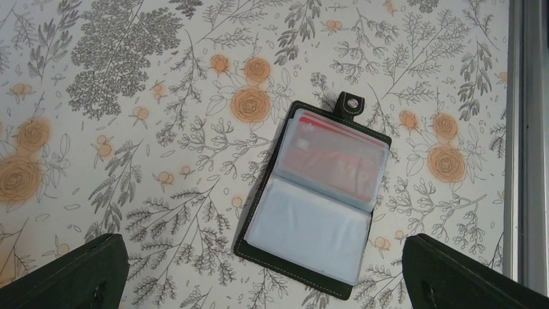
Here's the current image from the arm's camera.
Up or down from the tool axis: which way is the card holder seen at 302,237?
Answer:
down
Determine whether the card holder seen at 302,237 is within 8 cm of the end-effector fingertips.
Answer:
no
